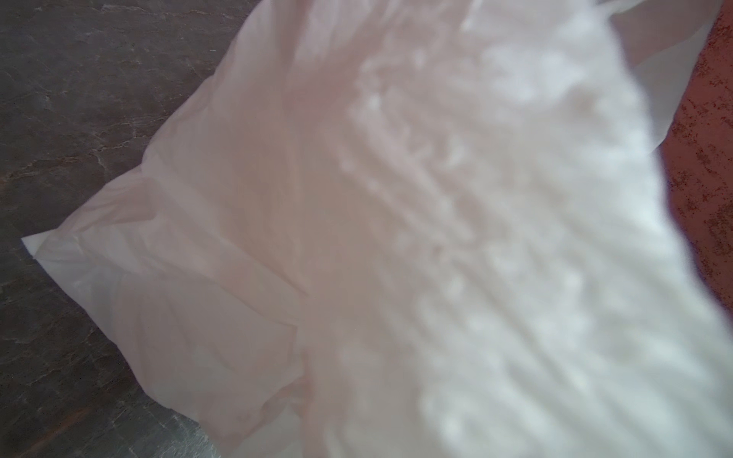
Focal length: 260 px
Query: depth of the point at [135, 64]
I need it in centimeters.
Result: 27.0 centimeters.
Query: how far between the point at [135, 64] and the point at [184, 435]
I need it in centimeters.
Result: 33.4 centimeters.
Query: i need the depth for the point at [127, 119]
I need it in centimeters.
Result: 24.9 centimeters.
